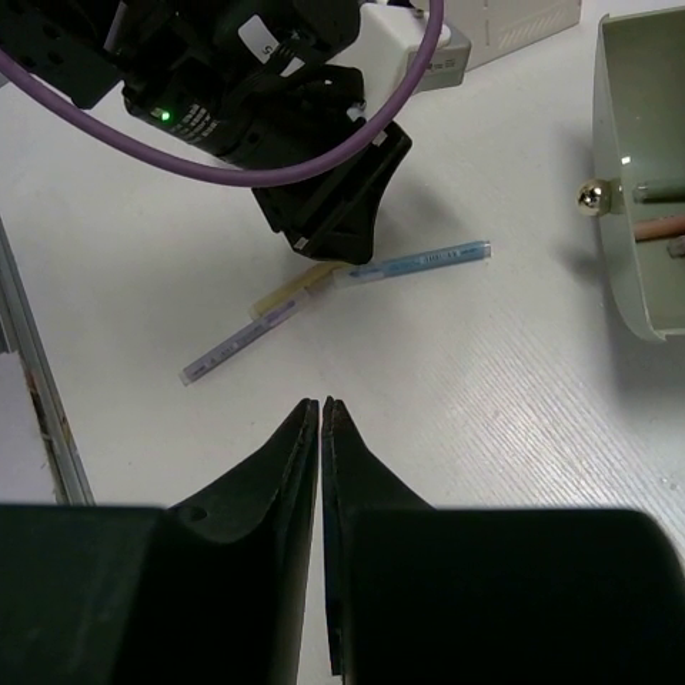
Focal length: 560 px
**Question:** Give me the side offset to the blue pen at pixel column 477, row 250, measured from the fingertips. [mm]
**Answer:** right by 101 mm

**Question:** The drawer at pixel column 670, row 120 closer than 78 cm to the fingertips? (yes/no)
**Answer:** yes

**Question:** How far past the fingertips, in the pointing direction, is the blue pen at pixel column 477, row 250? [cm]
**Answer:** 23.5 cm

